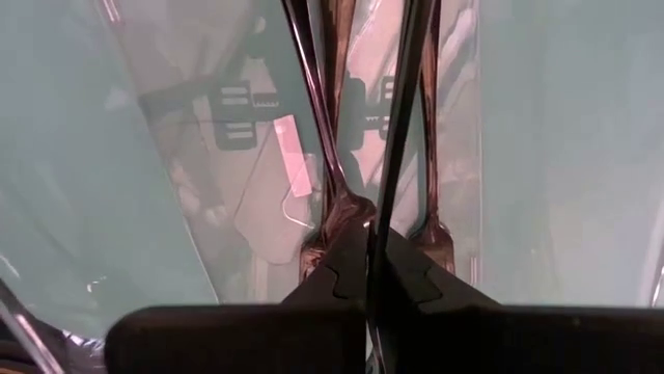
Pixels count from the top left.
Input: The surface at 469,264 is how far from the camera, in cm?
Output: Approximately 19.0cm.
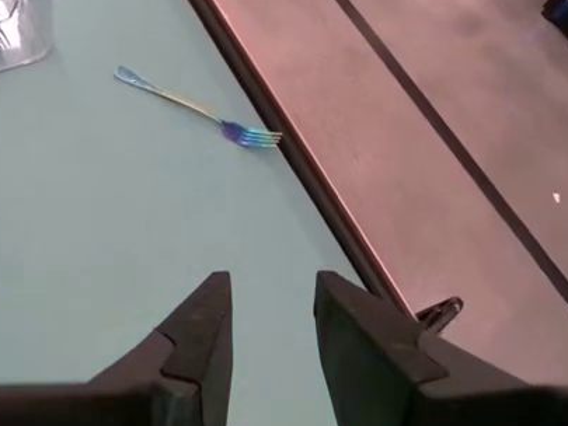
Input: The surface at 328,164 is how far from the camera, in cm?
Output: Approximately 163.4cm.
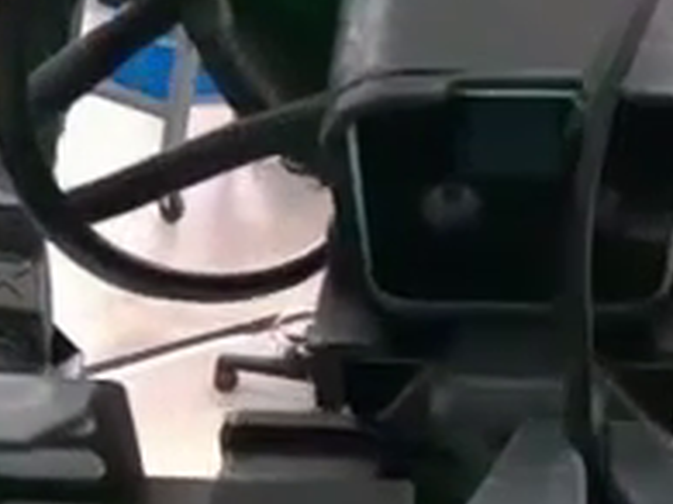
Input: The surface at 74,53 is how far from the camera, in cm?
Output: Approximately 20.0cm.
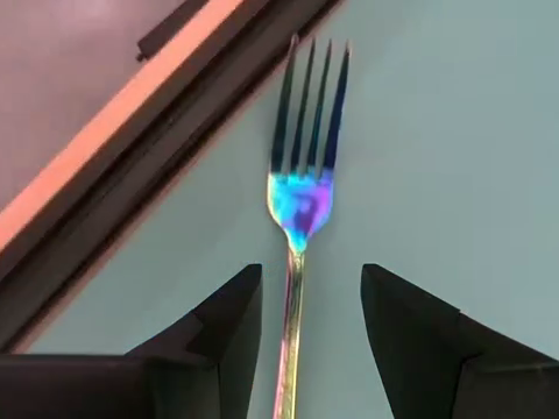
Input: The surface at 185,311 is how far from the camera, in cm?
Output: Approximately 13.7cm.
